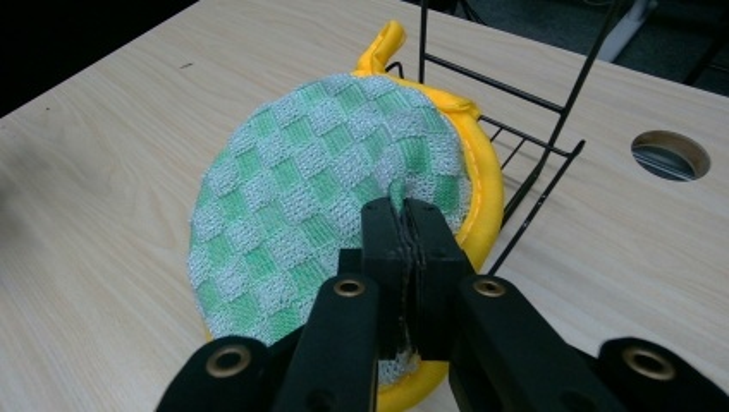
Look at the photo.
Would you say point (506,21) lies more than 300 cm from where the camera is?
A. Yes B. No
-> B
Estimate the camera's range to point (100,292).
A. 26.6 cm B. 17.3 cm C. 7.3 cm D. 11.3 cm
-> A
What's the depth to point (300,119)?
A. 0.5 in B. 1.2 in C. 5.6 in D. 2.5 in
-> C
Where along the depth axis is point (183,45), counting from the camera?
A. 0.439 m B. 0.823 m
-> A
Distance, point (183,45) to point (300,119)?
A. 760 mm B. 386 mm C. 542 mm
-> B
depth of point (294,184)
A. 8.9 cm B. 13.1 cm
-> B
